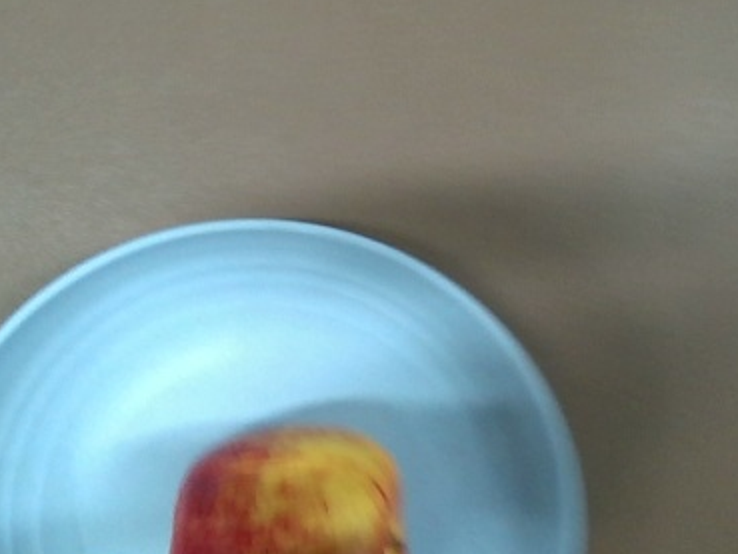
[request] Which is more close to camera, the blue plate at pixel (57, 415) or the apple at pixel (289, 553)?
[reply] apple
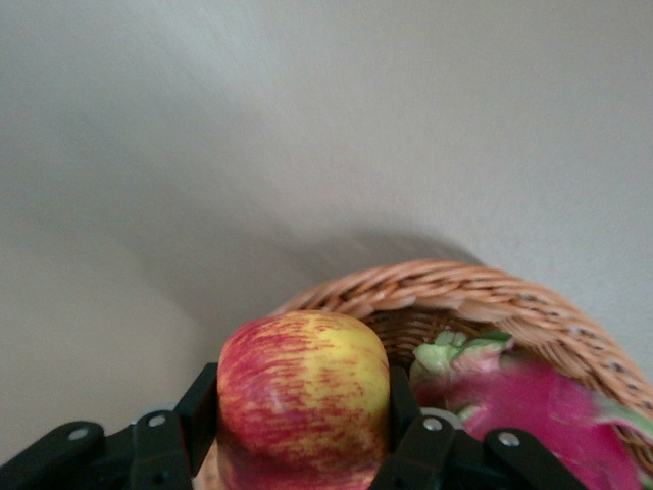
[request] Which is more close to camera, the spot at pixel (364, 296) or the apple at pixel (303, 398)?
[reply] apple at pixel (303, 398)
